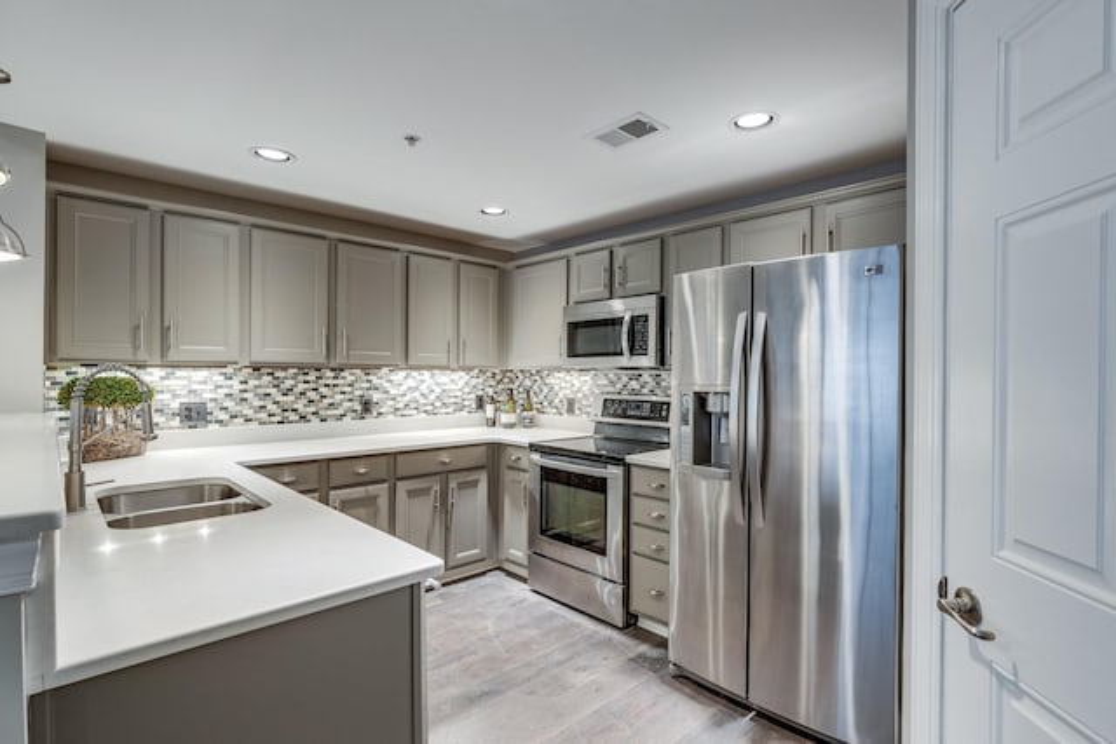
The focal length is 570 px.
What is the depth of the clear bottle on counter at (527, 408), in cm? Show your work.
Edges: (527, 389), (528, 427)
Actual span ≈ 29.8 cm
Apparent span = √((528 - 527)² + (427 - 389)²) = 38 px
Depth = focal length · actual span / apparent span = 570 · 29.8 / 38 = 447.0 cm
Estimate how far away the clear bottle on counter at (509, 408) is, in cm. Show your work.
Edges: (507, 389), (508, 428)
Actual span ≈ 29.9 cm
Apparent span = √((508 - 507)² + (428 - 389)²) = 39 px
Depth = focal length · actual span / apparent span = 570 · 29.9 / 39 = 437.0 cm
